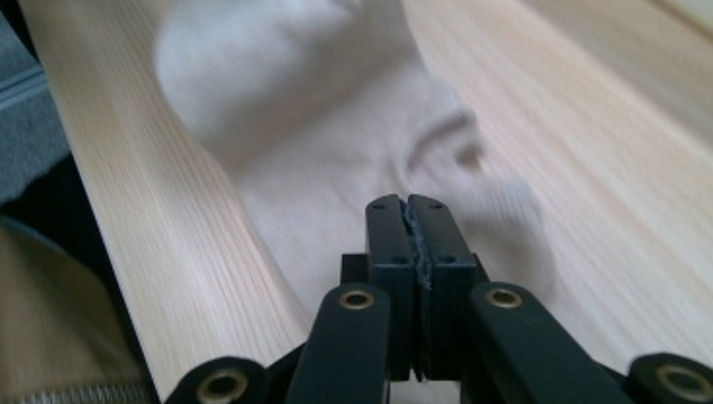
**Question:** From the camera's point of view, is point (272, 335) more than 30 centimeters away? Yes or no?
**Answer:** no

**Question:** Order point (506, 8) and point (576, 251) by distance to the camera: which is closest? Tell me briefly.
**Answer:** The nearer one is point (576, 251).

**Question:** Where along the depth axis is point (12, 379), counting from the camera? No need to be exact. Tell me briefly.
**Answer:** 15 centimeters from the camera.

**Question:** What's the distance from my viewpoint to point (119, 218)? No need to be exact. Tell me briefly.
**Answer:** Looks like 16 centimeters.

**Question:** Tell me how far it is between point (506, 8) and point (39, 338). No need to be exact. Tell me briefly.
**Answer:** Somewhere around 24 centimeters.

**Question:** Distance to point (39, 338) exceeds distance to point (642, 325) by how much? No need to be exact. Tell me briefly.
**Answer:** Something like 4 centimeters.

**Question:** How far apart, point to point, are point (12, 379) and point (119, 218)? No need to be exact. Tell me briefly.
**Answer:** Best guess: 7 centimeters.

